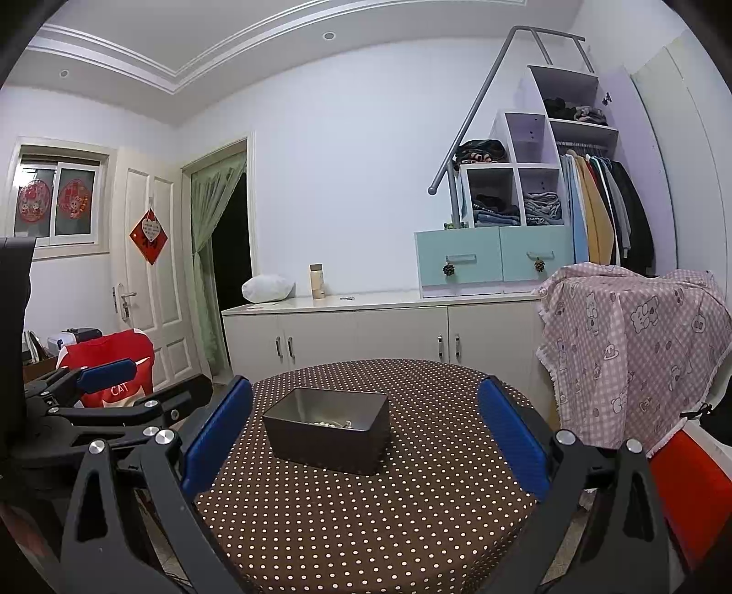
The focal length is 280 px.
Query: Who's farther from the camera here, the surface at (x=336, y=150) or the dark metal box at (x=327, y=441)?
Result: The surface at (x=336, y=150).
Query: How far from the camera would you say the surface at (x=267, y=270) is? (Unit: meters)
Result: 1.81 metres.
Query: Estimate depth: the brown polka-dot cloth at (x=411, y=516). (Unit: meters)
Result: 0.21 metres.
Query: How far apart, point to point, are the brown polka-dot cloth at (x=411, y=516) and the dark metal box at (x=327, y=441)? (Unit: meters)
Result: 0.12 metres.
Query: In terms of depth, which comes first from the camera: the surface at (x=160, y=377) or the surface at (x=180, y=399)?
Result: The surface at (x=180, y=399).
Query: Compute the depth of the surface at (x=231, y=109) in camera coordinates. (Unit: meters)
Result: 1.75 metres.
